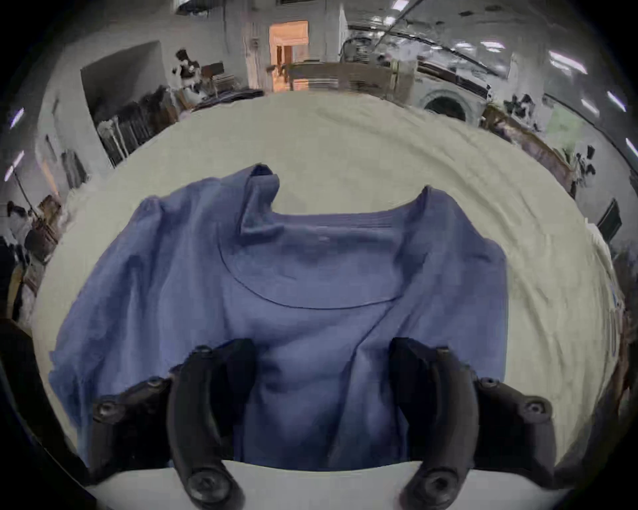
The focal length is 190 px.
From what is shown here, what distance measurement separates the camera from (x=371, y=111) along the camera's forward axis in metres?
0.383

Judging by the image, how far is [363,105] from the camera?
43.1 cm

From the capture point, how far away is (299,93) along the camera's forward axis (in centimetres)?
54.1

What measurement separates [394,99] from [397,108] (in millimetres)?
958

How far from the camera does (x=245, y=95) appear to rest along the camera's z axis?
19.86 inches

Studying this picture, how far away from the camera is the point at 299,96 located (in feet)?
1.588

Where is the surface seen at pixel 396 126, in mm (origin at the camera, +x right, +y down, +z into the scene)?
(162, -271, 315)

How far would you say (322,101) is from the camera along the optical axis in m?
0.429

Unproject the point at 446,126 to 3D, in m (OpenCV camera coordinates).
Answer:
(0.387, -0.392, 0.401)

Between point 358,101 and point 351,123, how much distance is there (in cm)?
29.6

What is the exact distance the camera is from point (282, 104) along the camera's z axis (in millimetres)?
412

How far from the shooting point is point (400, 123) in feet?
1.097

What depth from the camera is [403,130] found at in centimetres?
30.1

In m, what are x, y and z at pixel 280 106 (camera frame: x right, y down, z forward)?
(-0.102, -0.390, 0.390)
